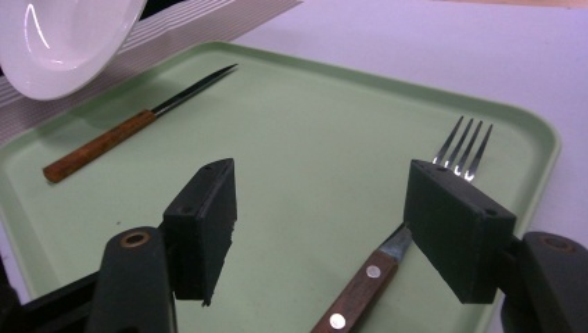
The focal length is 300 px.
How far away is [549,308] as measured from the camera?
0.050 meters

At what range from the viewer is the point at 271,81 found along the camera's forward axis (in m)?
0.300

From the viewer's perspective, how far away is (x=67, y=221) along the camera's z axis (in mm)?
207

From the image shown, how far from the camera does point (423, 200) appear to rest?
90mm

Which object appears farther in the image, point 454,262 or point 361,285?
point 361,285

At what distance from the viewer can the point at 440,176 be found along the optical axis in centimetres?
8.6

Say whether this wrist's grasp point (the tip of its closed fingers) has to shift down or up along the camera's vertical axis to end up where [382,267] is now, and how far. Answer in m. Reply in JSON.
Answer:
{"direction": "down", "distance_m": 0.039}

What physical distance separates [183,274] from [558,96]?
0.907 ft

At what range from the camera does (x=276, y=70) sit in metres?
0.314

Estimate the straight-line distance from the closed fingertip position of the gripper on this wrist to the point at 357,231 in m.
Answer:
0.065

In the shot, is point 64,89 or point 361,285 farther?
point 64,89

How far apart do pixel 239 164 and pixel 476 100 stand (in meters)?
0.173

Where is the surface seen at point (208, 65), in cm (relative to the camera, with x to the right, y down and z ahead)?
(-10.0, -11.8, 35.5)

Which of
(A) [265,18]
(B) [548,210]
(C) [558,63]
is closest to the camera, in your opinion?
(B) [548,210]

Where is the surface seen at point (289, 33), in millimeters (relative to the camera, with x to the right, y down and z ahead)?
(-6, -172, 393)

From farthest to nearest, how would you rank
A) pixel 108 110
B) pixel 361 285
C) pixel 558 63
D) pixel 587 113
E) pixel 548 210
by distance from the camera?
pixel 108 110 → pixel 558 63 → pixel 587 113 → pixel 548 210 → pixel 361 285

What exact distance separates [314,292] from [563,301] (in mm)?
109

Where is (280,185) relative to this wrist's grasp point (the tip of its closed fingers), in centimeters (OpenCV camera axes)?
(-1.7, 0.6, 8.6)

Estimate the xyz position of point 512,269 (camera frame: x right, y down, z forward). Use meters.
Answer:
(0.047, 0.022, 0.064)

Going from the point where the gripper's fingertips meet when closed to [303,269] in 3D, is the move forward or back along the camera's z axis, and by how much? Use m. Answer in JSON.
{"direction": "forward", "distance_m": 0.041}

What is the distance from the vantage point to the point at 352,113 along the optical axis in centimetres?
24.0

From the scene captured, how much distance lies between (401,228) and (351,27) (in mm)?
300

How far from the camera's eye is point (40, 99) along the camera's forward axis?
0.257 m

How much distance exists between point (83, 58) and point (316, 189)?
9.55 inches

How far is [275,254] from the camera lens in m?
0.163

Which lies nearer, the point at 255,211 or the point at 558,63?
the point at 255,211

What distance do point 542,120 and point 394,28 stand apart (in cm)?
21.5
